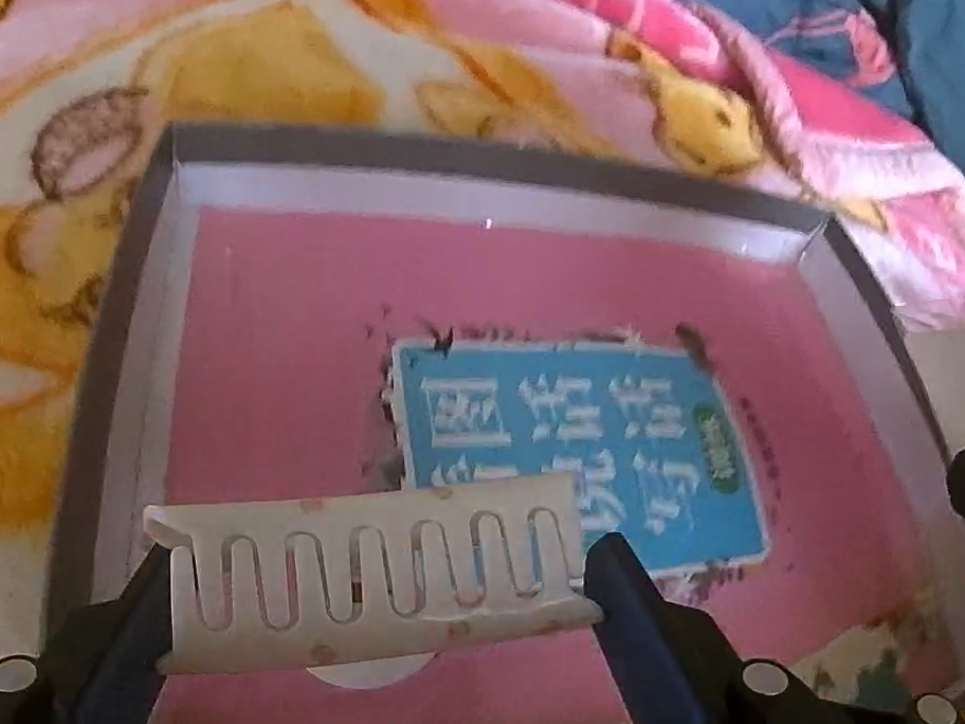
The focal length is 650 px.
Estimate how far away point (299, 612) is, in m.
0.093
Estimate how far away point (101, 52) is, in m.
0.290
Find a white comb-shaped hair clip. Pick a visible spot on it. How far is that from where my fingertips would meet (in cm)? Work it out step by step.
Where the fingertips would meet: pixel (385, 554), depth ≈ 13.1 cm
White comb-shaped hair clip: pixel (367, 574), depth ≈ 9.7 cm
Ahead = object depth - fingertip depth = 9.7 - 13.1 = -3.4 cm
Right of the fingertips ≈ -0.3 cm
Down from the fingertips ≈ -0.6 cm
Straight-line distance = sqrt(ahead^2 + right^2 + down^2) = sqrt((-3.4)^2 + (-0.3)^2 + (-0.6)^2) = 3.5 cm
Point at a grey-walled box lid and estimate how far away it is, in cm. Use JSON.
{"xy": [134, 346], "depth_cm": 17.3}
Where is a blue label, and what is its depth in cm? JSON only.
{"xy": [579, 452], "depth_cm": 19.4}
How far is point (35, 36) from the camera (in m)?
0.294
